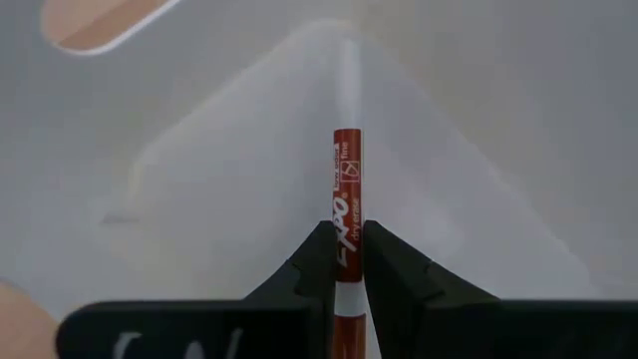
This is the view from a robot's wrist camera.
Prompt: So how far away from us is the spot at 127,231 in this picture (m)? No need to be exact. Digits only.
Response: 0.12

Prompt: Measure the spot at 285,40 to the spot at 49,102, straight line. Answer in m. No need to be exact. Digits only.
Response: 0.09

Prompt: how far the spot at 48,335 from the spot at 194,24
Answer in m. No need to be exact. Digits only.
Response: 0.13

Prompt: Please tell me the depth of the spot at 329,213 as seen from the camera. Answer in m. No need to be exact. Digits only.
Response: 0.13

